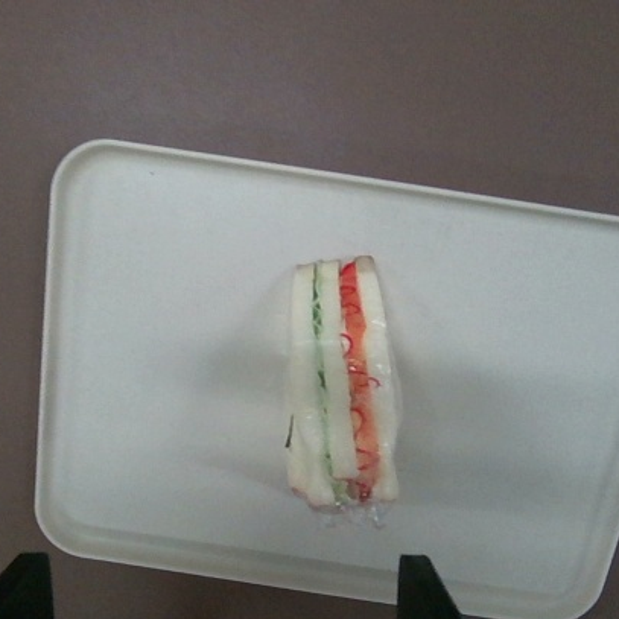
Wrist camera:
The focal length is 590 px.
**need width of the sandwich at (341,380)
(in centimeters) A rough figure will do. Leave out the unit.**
6

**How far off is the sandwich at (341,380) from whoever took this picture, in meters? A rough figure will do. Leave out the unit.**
0.30

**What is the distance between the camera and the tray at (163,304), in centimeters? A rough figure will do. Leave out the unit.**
36

